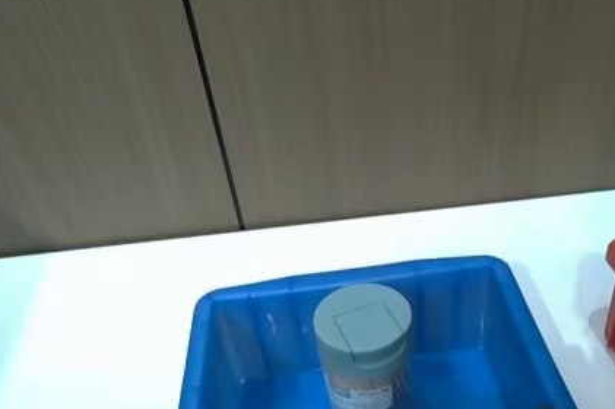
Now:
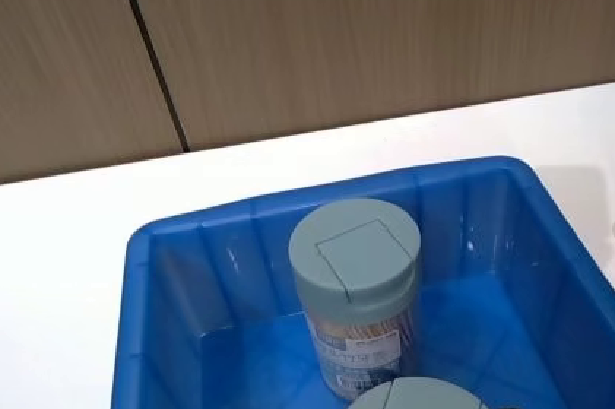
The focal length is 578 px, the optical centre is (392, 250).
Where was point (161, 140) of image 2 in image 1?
[223, 219]
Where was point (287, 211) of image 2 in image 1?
[315, 288]
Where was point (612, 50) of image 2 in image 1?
[608, 163]
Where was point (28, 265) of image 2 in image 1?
[111, 314]
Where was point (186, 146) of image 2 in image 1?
[242, 225]
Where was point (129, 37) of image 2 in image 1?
[208, 140]
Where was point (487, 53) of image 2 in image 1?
[497, 162]
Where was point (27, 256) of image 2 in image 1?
[110, 307]
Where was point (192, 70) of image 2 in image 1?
[253, 166]
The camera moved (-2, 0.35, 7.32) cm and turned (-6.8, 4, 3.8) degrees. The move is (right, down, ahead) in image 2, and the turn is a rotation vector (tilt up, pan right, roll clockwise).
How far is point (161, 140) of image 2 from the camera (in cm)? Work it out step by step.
Same point in image 1: (223, 219)
Lens distortion: small
Without the rotation = (223, 219) rotated by (6.8, -4, -3.8) degrees = (172, 161)
Disparity in y = 161 - 140 = 21 px
Pixels from centre = 161 - 250 = -89 px
Depth = (focal length * move down - pixels from centre * move ahead) / disparity = (578 * 0.35 - (-89) * 7.32) / 21 = (202.3 - (-651.48)) / 21 = 853.78 / 21 = 40.7 cm
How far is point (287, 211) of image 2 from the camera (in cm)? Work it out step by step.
Same point in image 1: (315, 288)
Lens distortion: small
Without the rotation = (315, 288) rotated by (6.8, -4, -3.8) degrees = (274, 226)
Disparity in y = 226 - 211 = 15 px
Pixels from centre = 226 - 250 = -24 px
Depth = (focal length * move down - pixels from centre * move ahead) / disparity = (578 * 0.35 - (-24) * 7.32) / 15 = (202.3 - (-175.68)) / 15 = 377.98 / 15 = 25.2 cm
